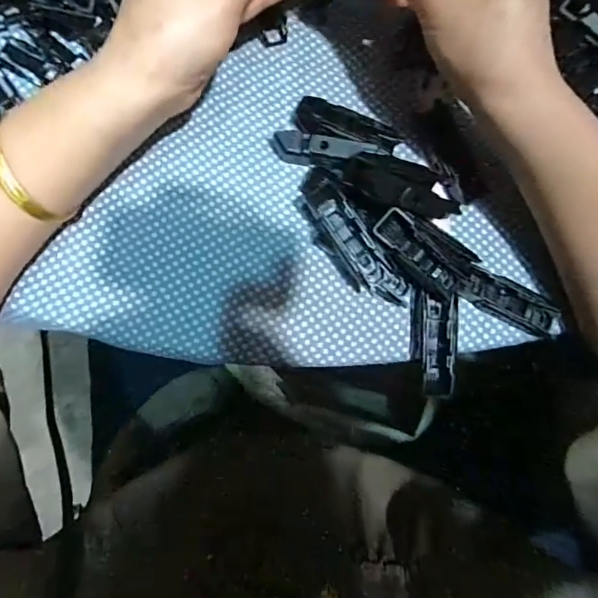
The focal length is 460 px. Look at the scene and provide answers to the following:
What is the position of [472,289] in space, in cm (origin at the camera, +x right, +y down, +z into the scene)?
(10.4, -0.8, 28.5)

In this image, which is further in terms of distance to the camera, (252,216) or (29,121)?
(252,216)

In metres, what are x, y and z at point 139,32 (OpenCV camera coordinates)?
(-0.068, -0.113, 0.180)

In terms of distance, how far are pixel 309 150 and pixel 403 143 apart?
68mm

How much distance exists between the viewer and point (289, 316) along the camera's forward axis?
27.8cm

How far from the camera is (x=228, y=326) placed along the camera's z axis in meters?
0.274

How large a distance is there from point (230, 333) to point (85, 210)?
11.3 cm

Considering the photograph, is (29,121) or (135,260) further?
(135,260)

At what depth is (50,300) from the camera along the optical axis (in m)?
0.265

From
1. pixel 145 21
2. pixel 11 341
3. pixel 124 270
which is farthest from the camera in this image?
pixel 11 341

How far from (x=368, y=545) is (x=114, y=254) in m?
0.222

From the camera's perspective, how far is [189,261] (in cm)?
27.2

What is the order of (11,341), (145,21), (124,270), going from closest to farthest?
(145,21) → (124,270) → (11,341)

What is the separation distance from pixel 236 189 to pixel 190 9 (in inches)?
4.38

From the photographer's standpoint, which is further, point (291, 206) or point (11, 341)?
point (11, 341)

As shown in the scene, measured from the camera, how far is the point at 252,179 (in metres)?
0.277

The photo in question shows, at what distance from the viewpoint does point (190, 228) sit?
272 millimetres

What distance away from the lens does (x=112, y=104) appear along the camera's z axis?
0.189 metres

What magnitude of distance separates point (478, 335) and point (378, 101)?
6.29 inches

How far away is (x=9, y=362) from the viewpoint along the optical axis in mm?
935

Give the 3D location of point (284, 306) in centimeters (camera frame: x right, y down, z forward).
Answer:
(-1.0, 0.3, 27.8)

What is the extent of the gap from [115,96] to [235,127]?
3.87 inches

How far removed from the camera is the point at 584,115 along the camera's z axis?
0.706 feet
